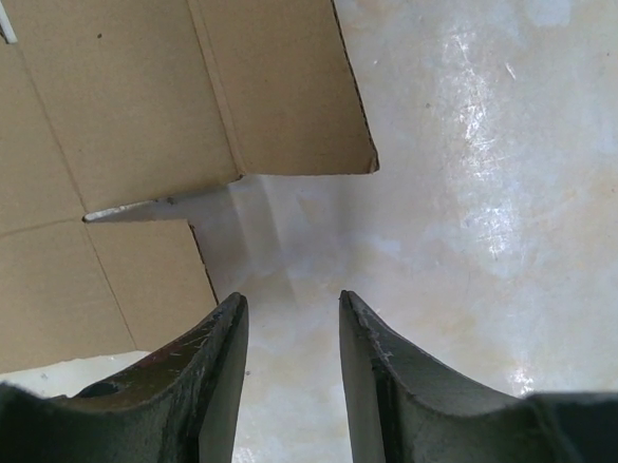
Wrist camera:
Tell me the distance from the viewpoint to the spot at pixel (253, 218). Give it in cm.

16.1 centimeters

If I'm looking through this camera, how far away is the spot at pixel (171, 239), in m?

0.166 meters

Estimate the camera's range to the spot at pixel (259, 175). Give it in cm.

15.5 centimeters

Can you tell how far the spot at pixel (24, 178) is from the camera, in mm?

164 millimeters

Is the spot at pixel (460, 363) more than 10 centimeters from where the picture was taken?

Yes

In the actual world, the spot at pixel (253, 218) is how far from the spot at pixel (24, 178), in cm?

8.5 centimeters

